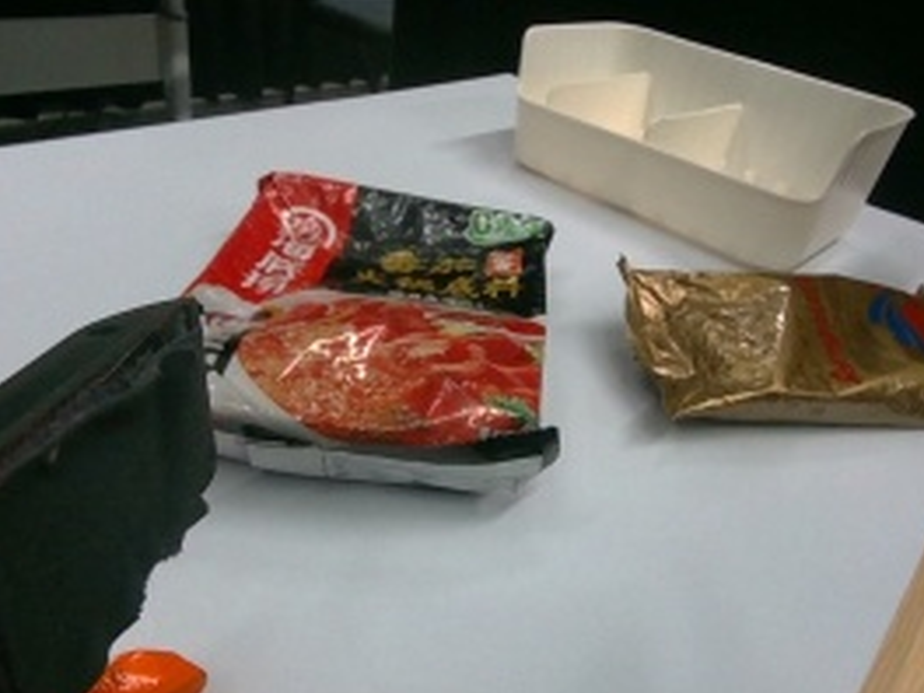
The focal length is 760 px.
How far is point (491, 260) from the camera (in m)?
0.36
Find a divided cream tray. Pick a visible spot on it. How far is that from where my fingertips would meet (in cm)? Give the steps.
Where the fingertips would meet: at (576, 355), depth: about 11.4 cm
Divided cream tray: at (726, 145), depth: about 54.4 cm
Forward = object depth - fingertip depth = 54.4 - 11.4 = 43.0 cm
Right of the fingertips: about 14.4 cm
Down from the fingertips: about -12.2 cm
Total distance = sqrt(forward^2 + right^2 + down^2) = sqrt(43.0^2 + 14.4^2 + (-12.2)^2) = 47.0 cm
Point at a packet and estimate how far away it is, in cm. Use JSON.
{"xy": [806, 348], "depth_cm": 32.4}
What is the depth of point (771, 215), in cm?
42.3
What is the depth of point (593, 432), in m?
0.30
